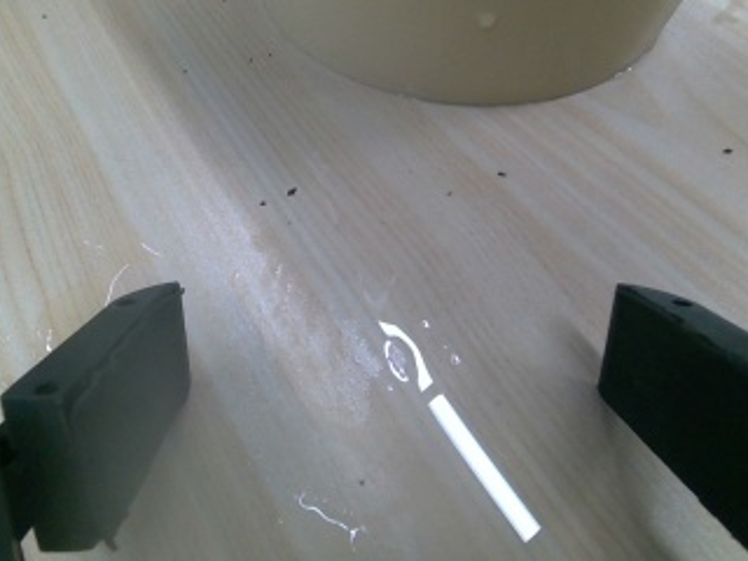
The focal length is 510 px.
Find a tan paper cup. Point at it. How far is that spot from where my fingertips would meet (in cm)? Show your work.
Where the fingertips would meet: pixel (389, 309), depth ≈ 11.2 cm
Tan paper cup: pixel (454, 52), depth ≈ 12.4 cm
Ahead = object depth − fingertip depth = 12.4 − 11.2 = 1.2 cm
Right of the fingertips ≈ 1.7 cm
Down from the fingertips ≈ -6.2 cm
Distance = √(ahead² + right² + down²) = √(1.2² + 1.7² + (-6.2)²) = 6.5 cm
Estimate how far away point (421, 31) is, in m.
0.121
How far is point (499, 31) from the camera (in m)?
0.118
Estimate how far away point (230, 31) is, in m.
0.154
